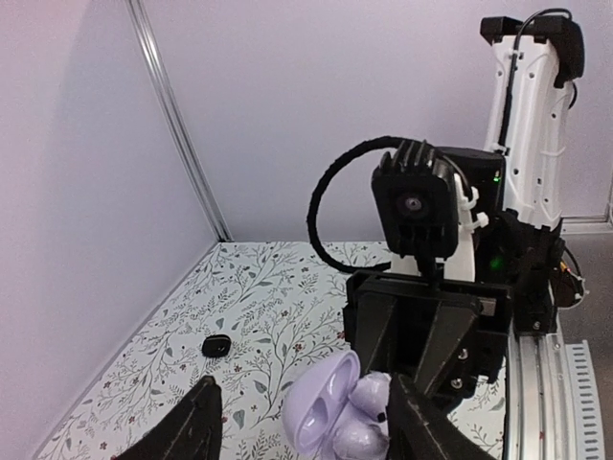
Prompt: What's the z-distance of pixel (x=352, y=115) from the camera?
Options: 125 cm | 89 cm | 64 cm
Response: 64 cm

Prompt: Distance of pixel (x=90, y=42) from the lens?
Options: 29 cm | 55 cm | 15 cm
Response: 55 cm

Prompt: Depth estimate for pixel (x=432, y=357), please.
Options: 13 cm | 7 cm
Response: 13 cm

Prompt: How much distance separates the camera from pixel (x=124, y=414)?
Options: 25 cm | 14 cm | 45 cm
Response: 45 cm

